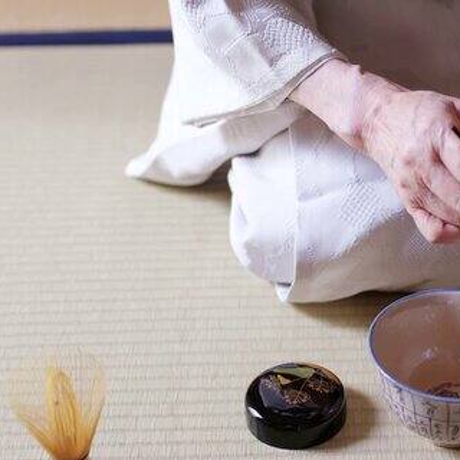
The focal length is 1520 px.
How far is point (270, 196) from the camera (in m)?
1.193
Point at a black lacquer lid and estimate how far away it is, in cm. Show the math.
Location: (295, 406)
Edge pixels: (246, 410), (345, 401)
Apparent size = √((345 − 246)² + (410 − 401)²) = 99 px
Physical size ≈ 7.1 cm
Depth = focal length × physical size / apparent size = 1520 × 7.1 / 99 = 109.0 cm
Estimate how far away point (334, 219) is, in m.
1.159
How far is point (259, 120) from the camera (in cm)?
121.1
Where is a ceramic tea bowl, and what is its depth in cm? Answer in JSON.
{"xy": [456, 362], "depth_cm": 113.3}
